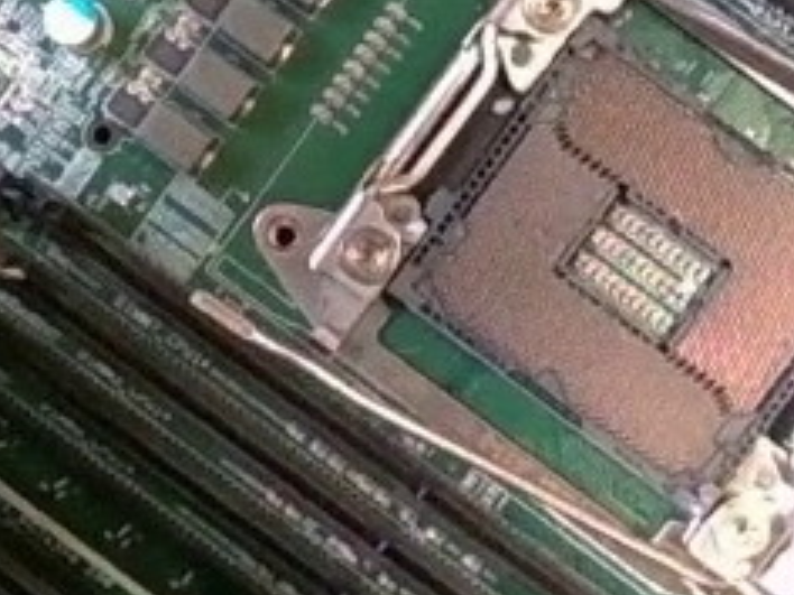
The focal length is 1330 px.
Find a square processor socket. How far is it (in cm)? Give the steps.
Pixel: (627, 253)
Edges: (546, 397), (731, 132)
Size in the image = sqrt((731 - 546)^2 + (397 - 132)^2) = 323 px
Physical size ≈ 4.9 cm
Depth = focal length * physical size / size in the image = 1330 * 4.9 / 323 = 20.2 cm
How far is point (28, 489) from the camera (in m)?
0.197
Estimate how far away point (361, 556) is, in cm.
20.2
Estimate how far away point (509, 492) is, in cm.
20.5
